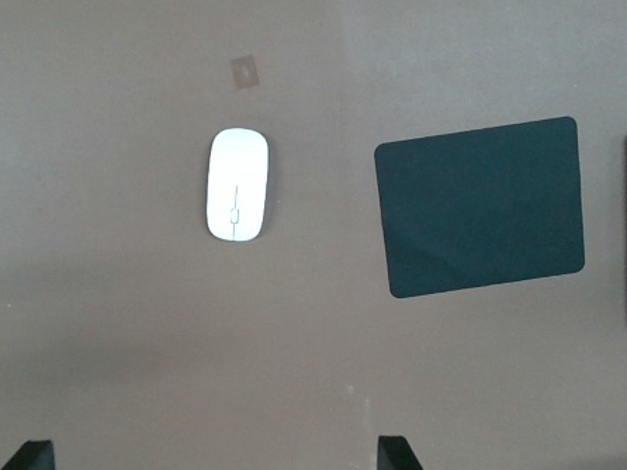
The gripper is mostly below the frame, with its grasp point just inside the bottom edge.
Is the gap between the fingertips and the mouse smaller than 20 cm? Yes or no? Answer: No
